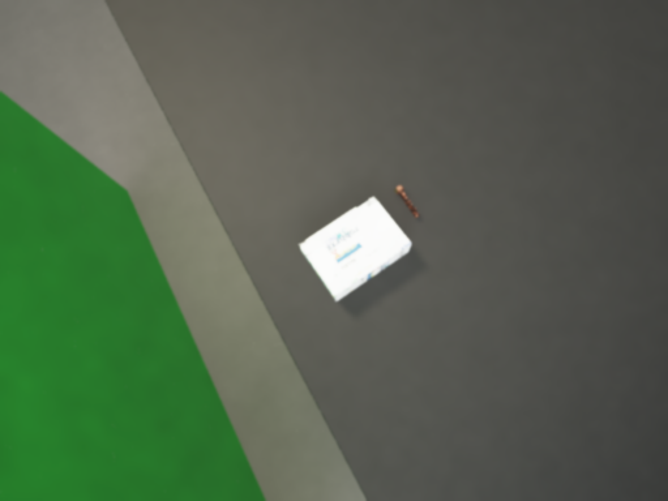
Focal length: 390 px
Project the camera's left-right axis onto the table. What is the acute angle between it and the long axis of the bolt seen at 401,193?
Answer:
61 degrees.
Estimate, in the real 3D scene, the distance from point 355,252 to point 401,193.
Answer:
5 inches.
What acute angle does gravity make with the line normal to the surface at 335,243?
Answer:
0 degrees.
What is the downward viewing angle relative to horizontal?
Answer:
72 degrees.
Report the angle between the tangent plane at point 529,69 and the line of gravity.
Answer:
90 degrees.
